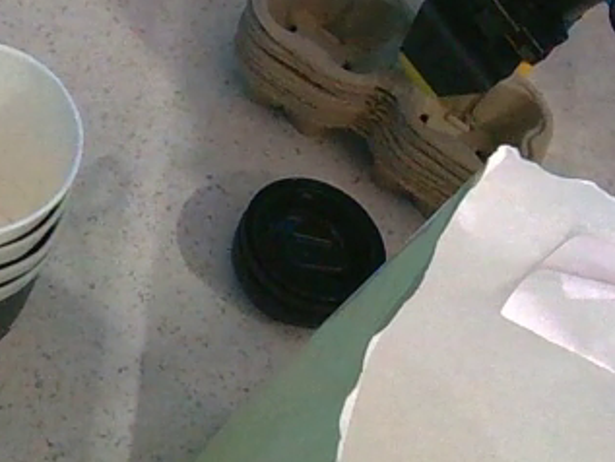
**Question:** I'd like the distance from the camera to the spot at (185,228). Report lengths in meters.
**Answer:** 0.468 meters.

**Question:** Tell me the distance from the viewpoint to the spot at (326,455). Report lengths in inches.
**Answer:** 6.0 inches.

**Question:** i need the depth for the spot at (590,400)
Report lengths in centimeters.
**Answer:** 26.7 centimeters.

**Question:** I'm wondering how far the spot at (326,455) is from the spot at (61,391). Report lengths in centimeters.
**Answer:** 27.8 centimeters.

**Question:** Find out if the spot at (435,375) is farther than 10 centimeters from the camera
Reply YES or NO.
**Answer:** YES.

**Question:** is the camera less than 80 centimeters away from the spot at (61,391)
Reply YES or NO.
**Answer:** YES.

